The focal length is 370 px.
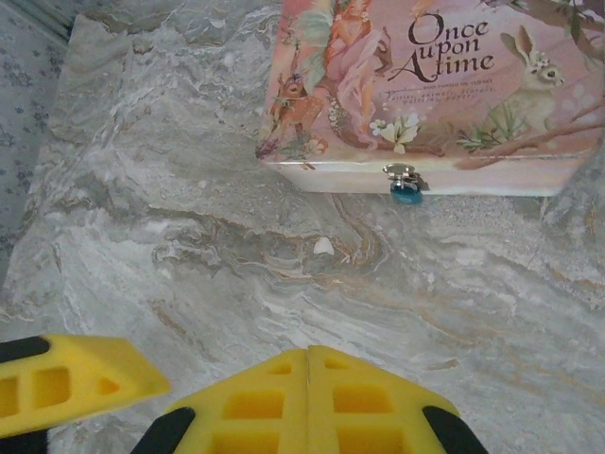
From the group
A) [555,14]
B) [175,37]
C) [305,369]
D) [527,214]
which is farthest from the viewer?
[175,37]

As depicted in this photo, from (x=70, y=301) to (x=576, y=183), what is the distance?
58.5 cm

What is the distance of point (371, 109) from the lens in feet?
0.938

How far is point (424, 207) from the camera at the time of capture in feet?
1.102

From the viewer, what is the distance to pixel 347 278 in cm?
34.9

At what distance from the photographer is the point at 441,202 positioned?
0.330 m

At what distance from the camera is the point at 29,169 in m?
0.655

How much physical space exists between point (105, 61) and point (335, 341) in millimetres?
569

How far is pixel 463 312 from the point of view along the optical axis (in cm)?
30.3

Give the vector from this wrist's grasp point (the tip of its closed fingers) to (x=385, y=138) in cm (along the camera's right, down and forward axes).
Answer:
(5.9, -10.1, 18.2)

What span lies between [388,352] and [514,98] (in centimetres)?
21.8

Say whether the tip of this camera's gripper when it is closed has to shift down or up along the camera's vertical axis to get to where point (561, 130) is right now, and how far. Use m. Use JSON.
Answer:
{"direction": "up", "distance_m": 0.096}

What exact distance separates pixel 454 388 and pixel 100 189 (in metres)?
0.503

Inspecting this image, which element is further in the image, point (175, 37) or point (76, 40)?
point (76, 40)

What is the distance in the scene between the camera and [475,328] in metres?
0.297

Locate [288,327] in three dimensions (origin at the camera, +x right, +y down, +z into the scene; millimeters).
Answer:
(-15, 99, 361)

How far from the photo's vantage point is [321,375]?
75mm

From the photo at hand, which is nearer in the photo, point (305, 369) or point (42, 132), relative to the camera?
point (305, 369)

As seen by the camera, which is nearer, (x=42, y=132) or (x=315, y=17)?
(x=315, y=17)

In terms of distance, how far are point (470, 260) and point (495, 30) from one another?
175 mm

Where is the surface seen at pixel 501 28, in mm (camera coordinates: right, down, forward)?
(139, -140, 259)

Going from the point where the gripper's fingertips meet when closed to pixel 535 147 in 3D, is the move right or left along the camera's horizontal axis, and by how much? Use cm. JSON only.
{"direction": "right", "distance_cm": 14.6}

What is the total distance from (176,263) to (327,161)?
0.243 m

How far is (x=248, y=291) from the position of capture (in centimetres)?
38.8

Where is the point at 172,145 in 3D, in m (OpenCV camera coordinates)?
(-0.174, -0.107, 0.484)

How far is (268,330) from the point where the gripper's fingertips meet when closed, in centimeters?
28.6

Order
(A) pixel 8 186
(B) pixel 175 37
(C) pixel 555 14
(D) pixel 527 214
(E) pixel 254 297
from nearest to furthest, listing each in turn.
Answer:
(C) pixel 555 14 < (D) pixel 527 214 < (E) pixel 254 297 < (B) pixel 175 37 < (A) pixel 8 186
